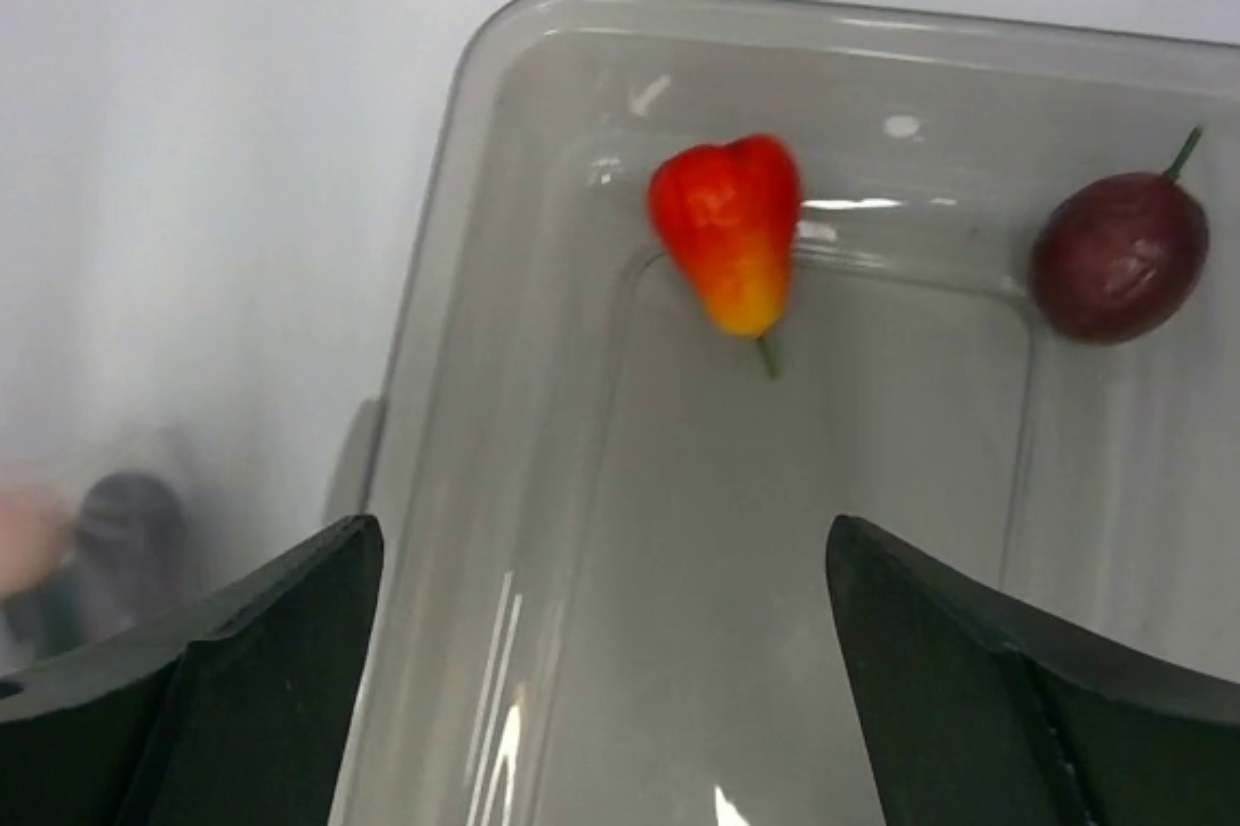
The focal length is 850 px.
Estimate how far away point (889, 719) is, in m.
0.119
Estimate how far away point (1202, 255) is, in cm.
30.6
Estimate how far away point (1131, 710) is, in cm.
6.5
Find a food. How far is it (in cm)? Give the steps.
Pixel: (1122, 246)
Opposite edges: (1100, 182), (1171, 315)
Size in pixels = sqrt((1171 - 1100)^2 + (315 - 182)^2) = 151 px
True size ≈ 5.6 cm
Depth = focal length * true size / size in pixels = 850 * 5.6 / 151 = 31.5 cm
